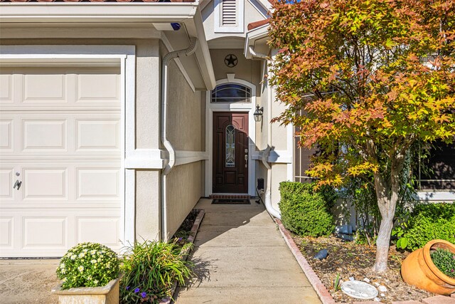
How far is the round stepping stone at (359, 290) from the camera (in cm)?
277.3
